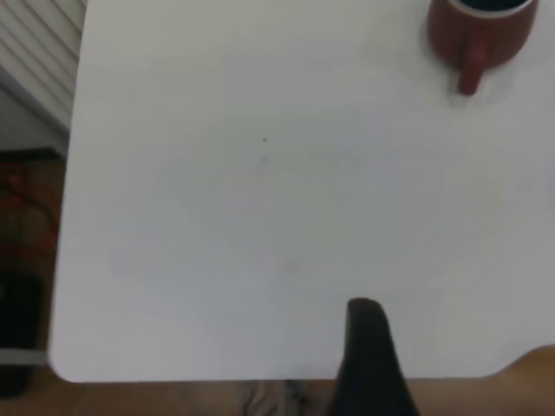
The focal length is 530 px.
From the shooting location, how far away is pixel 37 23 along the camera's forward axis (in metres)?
0.693

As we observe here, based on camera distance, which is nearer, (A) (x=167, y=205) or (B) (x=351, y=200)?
(B) (x=351, y=200)

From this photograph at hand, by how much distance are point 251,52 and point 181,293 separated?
26.6cm

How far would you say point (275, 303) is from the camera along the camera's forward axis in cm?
49.1

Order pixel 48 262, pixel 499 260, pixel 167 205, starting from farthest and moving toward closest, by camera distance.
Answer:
pixel 48 262 > pixel 167 205 > pixel 499 260

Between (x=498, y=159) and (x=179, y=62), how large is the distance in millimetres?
345

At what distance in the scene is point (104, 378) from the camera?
19.81 inches

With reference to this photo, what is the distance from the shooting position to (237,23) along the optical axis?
1.925ft

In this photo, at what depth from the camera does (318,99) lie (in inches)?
21.35

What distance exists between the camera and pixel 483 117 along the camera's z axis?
0.505 metres

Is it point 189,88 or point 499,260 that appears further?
point 189,88

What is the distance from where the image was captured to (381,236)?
1.608ft

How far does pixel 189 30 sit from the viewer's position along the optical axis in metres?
0.596

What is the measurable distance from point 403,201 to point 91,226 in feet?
1.032

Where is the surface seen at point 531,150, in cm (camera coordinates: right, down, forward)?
(22.5, -5.8, 48.7)

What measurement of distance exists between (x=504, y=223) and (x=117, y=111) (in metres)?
0.409

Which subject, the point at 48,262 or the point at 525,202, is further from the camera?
the point at 48,262

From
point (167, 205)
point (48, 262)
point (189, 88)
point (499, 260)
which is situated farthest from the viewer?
point (48, 262)

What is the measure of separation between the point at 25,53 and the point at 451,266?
0.627 m

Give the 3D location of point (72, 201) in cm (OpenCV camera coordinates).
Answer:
(-22.1, -1.4, 56.1)

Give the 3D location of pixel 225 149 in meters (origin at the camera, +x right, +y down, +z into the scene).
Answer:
(-0.060, -0.067, 0.546)

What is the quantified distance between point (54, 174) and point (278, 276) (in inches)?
48.30

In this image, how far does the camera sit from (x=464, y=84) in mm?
481
